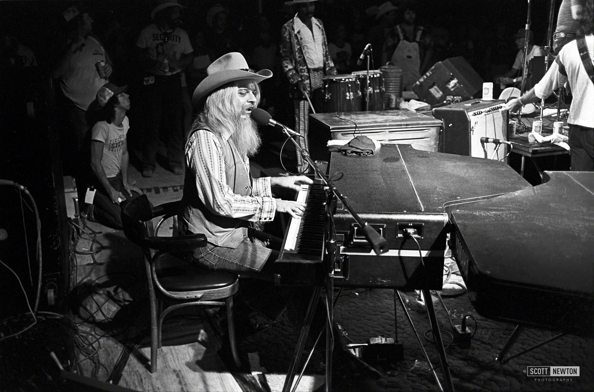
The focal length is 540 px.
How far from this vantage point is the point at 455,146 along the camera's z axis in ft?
15.3

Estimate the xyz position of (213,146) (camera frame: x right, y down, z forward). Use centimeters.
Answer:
(-40, -24, 257)

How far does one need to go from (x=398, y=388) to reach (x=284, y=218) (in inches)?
58.2

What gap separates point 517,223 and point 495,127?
3037mm

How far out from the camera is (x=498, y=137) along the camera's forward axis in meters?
4.86

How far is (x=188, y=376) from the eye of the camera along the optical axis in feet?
8.84

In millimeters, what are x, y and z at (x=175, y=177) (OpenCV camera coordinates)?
(-1361, -202, 6027)

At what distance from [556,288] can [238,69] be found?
5.91ft

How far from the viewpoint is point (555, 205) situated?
225cm

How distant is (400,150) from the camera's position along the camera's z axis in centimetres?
335

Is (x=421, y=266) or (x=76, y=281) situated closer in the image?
(x=421, y=266)

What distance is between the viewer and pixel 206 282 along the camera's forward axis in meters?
2.57

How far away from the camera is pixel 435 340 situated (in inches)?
84.9

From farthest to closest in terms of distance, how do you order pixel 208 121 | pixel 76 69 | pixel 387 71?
pixel 387 71 > pixel 76 69 > pixel 208 121

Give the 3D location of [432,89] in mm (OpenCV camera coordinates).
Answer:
(1656, -1305, 6598)

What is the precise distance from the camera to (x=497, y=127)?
486 cm

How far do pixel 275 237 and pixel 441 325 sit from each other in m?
1.09

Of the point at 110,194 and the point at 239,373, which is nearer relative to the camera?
the point at 239,373

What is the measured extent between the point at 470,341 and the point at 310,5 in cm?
423

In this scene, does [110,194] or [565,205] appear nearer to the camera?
[565,205]

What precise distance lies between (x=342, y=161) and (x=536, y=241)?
4.44 feet

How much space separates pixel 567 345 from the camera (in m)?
2.93

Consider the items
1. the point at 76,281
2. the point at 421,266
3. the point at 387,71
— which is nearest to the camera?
the point at 421,266
